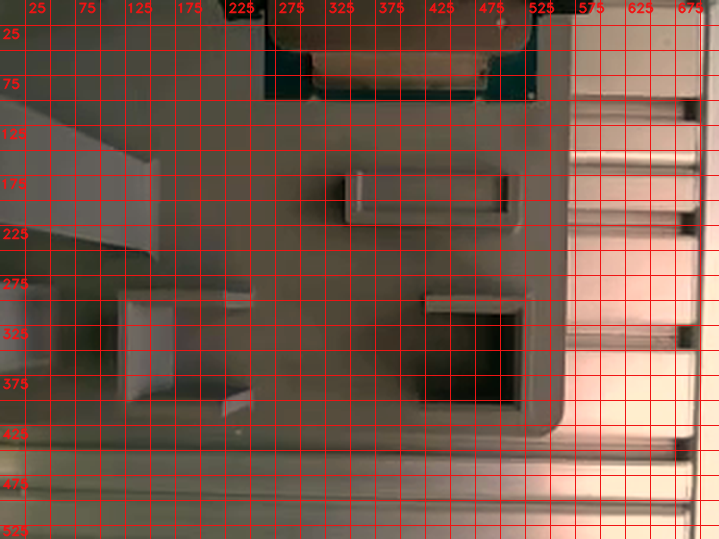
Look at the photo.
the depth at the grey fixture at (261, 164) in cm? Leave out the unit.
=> 33.2
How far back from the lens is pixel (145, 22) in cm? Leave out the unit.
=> 33.9
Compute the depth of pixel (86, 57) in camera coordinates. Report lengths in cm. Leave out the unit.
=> 34.1
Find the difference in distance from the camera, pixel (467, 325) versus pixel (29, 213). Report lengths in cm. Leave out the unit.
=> 8.1
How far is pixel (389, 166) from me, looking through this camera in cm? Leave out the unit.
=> 32.6
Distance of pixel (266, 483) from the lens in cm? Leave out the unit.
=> 33.4
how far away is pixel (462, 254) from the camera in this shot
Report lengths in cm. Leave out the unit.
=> 32.3
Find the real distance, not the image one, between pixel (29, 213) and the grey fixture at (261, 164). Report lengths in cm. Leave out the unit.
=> 10.6
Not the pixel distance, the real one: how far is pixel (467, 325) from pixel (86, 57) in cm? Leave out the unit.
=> 16.1
